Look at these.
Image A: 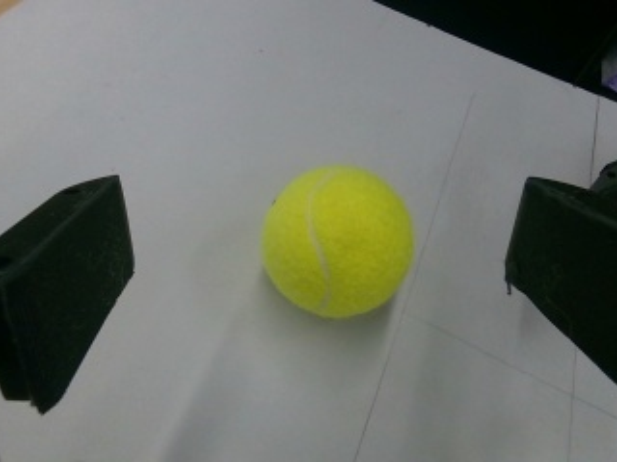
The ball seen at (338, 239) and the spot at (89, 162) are 15.0 centimetres apart.
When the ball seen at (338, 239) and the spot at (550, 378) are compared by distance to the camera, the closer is the ball seen at (338, 239).
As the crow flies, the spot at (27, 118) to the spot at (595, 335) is 27.0 centimetres.
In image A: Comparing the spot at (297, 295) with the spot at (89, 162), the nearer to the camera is the spot at (297, 295).
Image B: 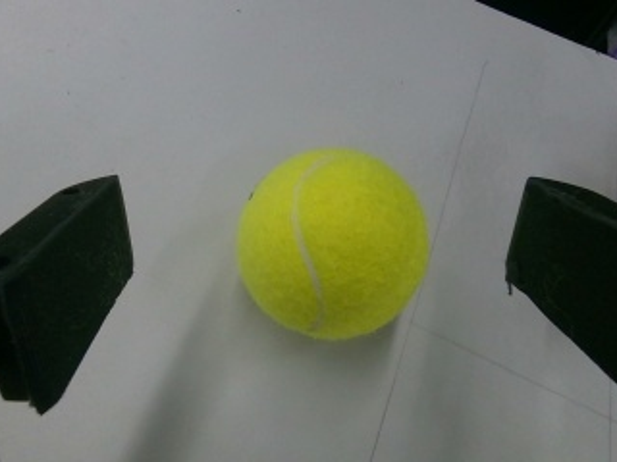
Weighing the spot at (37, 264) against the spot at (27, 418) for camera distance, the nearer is the spot at (37, 264).
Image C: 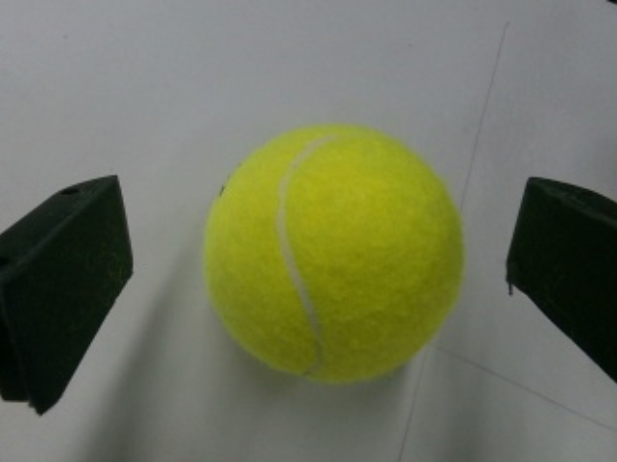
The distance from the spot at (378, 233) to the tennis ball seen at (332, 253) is 1.0 centimetres.
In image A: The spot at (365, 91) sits 29.3 centimetres from the camera.
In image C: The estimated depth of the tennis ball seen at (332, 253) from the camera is 8.2 centimetres.
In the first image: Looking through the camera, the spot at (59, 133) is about 22.6 centimetres away.
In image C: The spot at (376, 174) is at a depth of 8.9 centimetres.
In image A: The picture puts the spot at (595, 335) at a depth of 7.3 centimetres.
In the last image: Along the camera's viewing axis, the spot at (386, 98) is 18.8 centimetres out.
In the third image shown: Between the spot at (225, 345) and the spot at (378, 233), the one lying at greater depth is the spot at (225, 345).
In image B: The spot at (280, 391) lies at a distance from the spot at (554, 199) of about 11.6 centimetres.
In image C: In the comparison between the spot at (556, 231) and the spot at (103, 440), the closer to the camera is the spot at (556, 231).
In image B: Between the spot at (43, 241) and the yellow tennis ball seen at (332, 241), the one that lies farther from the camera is the yellow tennis ball seen at (332, 241).
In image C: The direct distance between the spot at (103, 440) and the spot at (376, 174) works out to 10.1 centimetres.
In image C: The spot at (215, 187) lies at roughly 15.1 centimetres from the camera.
